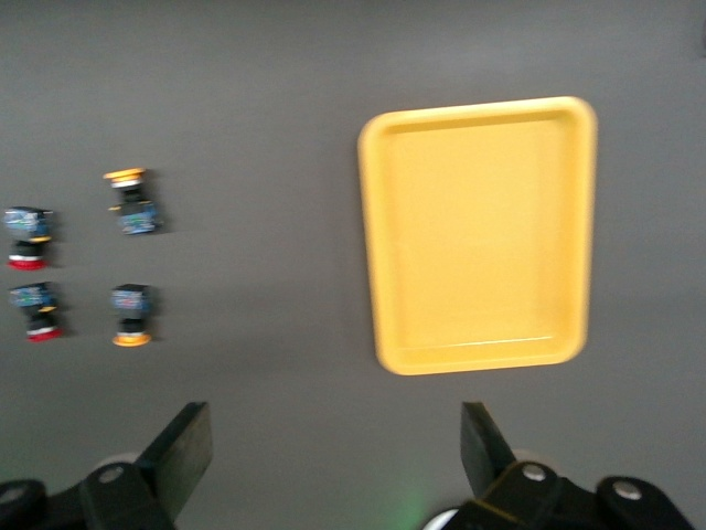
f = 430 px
[INFO] camera-to-pixel column 459, row 246 distance (meters): 0.549
[INFO] Distance (pixel column 1, row 369, pixel column 113, row 219) (meters): 0.299
[INFO] sensor-to-pixel column 424, row 345 distance (meters): 0.588
[INFO] pixel column 113, row 219 observed depth (meters): 0.555
[INFO] pixel column 1, row 369 depth (meters): 0.619
